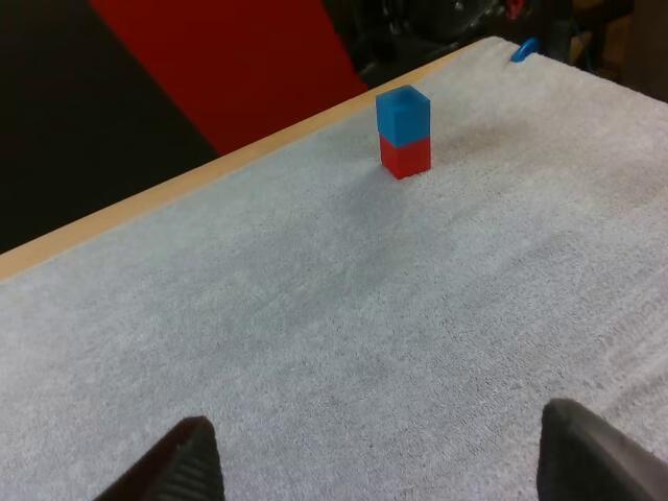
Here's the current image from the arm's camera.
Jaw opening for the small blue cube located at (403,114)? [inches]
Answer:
2.0 in
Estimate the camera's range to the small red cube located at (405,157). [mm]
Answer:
615 mm
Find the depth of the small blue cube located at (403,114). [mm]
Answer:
585 mm
